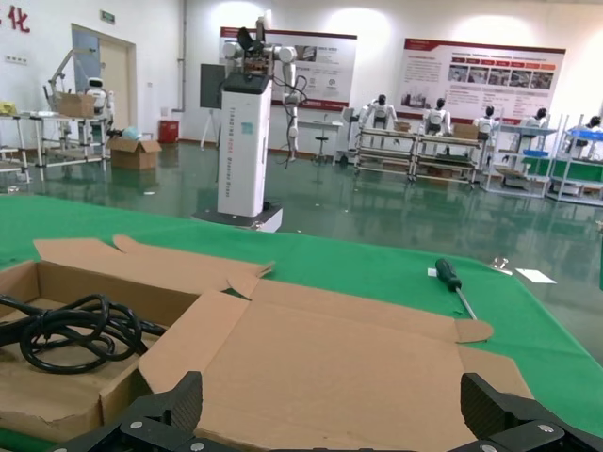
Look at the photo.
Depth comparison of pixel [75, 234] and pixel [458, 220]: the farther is pixel [458, 220].
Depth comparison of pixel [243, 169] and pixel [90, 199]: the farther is pixel [90, 199].
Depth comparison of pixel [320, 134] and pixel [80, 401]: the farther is pixel [320, 134].
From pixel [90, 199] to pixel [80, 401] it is 12 feet.
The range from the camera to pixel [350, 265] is 2 feet.
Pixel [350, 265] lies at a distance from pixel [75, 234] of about 2 feet.
